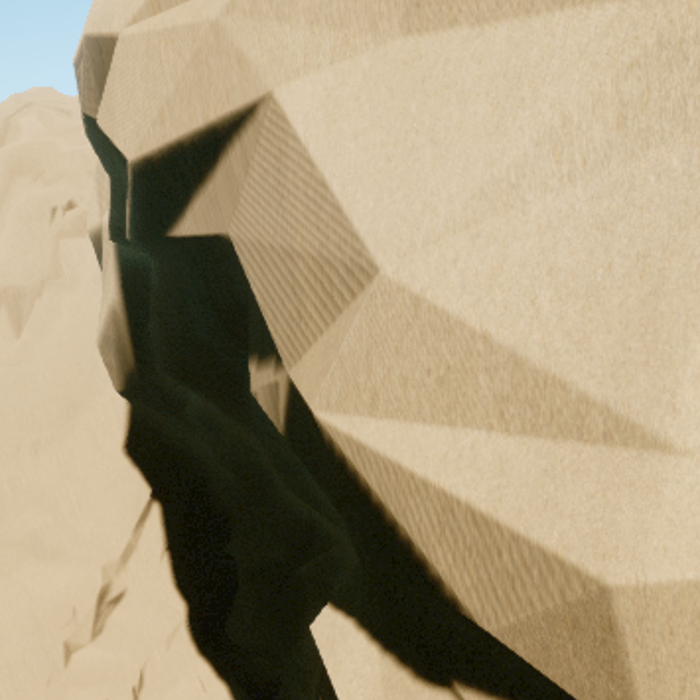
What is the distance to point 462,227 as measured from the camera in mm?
1912

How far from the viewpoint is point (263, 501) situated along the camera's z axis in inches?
338

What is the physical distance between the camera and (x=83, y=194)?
12.9 meters

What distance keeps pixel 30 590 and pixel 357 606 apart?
28.7 feet

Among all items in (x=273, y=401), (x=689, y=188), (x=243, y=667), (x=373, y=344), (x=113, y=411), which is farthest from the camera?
(x=243, y=667)

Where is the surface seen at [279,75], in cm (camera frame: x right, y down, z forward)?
(-29, -106, 256)

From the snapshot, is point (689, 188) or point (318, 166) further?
point (318, 166)

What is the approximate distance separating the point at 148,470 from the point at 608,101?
10.5 m

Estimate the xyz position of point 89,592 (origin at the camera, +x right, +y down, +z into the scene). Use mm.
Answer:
(-4323, 4032, 9872)

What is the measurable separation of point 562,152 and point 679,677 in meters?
1.34

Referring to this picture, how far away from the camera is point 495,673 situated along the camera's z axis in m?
2.09

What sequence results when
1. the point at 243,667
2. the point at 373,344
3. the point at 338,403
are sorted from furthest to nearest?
the point at 243,667 → the point at 338,403 → the point at 373,344

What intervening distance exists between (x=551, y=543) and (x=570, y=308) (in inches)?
23.6

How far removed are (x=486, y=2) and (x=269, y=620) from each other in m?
8.57

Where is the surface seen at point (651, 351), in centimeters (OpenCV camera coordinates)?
(70, 1, 153)

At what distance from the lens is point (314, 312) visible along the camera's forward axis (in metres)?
2.53

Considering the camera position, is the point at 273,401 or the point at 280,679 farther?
the point at 280,679

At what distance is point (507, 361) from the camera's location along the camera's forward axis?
1.77 metres

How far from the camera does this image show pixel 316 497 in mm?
4812

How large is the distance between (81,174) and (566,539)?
1385cm

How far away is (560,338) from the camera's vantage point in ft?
5.49

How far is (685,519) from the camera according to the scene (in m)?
1.43

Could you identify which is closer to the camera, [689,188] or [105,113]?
[689,188]
